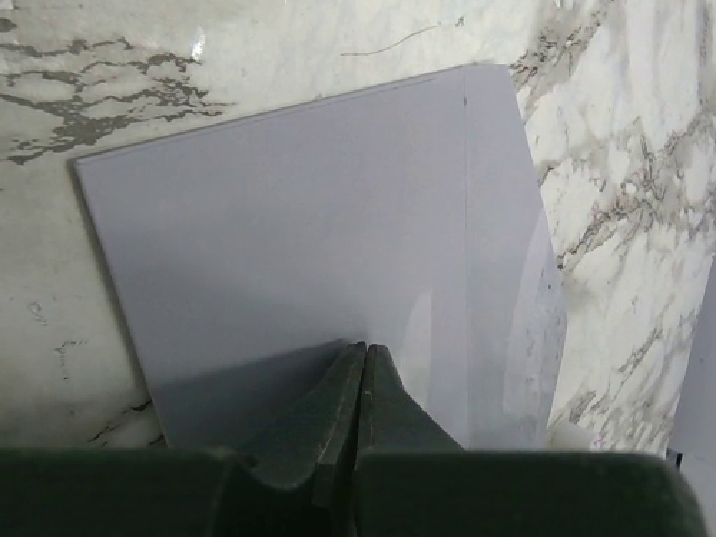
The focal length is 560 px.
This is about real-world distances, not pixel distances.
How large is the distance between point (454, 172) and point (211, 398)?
96 millimetres

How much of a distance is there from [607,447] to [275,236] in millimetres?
366

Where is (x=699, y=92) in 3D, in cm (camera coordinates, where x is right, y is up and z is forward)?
(22.4, 11.6, 35.6)

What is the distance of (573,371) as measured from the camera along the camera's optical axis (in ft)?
0.975

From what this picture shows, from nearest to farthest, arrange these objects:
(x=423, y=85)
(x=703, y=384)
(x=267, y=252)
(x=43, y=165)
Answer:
(x=43, y=165)
(x=267, y=252)
(x=423, y=85)
(x=703, y=384)

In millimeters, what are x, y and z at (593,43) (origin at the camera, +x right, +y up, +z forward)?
(94, 90, 221)

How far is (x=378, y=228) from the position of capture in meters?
0.149

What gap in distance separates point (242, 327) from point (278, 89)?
0.050 m

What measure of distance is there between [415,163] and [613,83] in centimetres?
14.5

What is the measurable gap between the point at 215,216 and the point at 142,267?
0.67 inches

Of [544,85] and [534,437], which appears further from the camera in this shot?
[534,437]

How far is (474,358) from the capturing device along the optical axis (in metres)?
0.205

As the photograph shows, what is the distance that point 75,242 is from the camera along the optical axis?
95 mm

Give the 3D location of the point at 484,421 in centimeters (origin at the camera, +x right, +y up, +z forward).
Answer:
(5.1, -6.2, 22.3)

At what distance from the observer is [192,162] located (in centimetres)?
10.6

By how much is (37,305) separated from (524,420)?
21.8cm

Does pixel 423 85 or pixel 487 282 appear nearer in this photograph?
pixel 423 85

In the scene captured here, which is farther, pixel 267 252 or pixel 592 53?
pixel 592 53

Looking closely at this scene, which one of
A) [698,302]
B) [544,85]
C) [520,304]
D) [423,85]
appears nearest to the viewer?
[423,85]

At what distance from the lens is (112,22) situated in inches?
3.59

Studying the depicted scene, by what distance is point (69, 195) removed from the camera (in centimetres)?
9.2

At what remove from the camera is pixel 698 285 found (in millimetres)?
512

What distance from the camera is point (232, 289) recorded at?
0.119 metres
